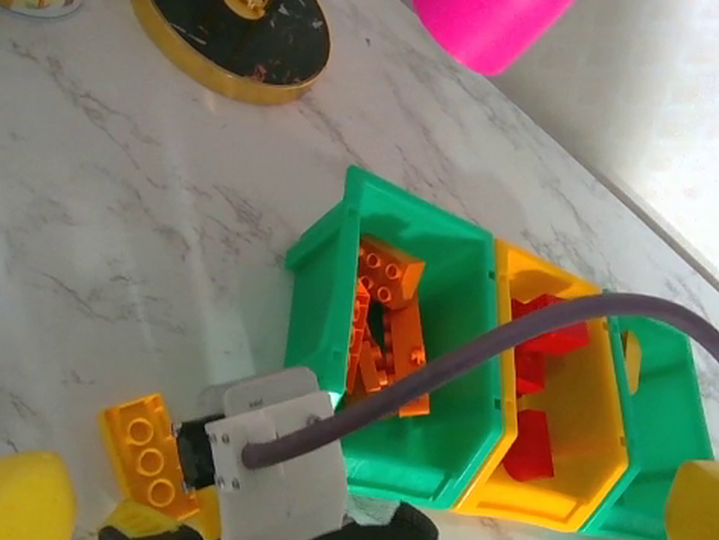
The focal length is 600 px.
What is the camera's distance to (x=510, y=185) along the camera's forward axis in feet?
1.949

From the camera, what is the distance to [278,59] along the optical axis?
0.441 metres

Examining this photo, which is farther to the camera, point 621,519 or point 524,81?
point 524,81

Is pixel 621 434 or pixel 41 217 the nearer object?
pixel 41 217

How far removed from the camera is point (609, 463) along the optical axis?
403mm

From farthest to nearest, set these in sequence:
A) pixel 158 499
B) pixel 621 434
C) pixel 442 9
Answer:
pixel 621 434, pixel 442 9, pixel 158 499

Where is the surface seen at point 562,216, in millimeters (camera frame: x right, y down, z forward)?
(213, -56, 627)

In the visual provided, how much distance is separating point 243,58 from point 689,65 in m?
0.454

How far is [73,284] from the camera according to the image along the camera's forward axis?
1.029ft

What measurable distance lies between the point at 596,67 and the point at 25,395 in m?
0.602

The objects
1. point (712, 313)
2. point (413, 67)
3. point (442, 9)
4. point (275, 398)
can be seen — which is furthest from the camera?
point (712, 313)

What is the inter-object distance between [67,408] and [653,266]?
2.142 ft

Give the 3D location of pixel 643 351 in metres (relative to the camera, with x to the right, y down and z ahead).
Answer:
(0.257, 0.074, 0.533)

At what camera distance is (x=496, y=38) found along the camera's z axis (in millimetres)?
344

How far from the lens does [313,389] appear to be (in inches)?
8.38

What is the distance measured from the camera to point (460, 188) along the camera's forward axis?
0.543 metres

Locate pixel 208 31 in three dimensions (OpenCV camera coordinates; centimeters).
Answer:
(-10.4, -16.4, 41.2)

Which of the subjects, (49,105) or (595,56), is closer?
(49,105)

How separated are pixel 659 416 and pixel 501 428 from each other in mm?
245

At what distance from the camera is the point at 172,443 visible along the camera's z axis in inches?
11.49

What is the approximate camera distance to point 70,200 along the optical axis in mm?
331

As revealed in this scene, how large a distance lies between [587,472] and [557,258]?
23.8 centimetres
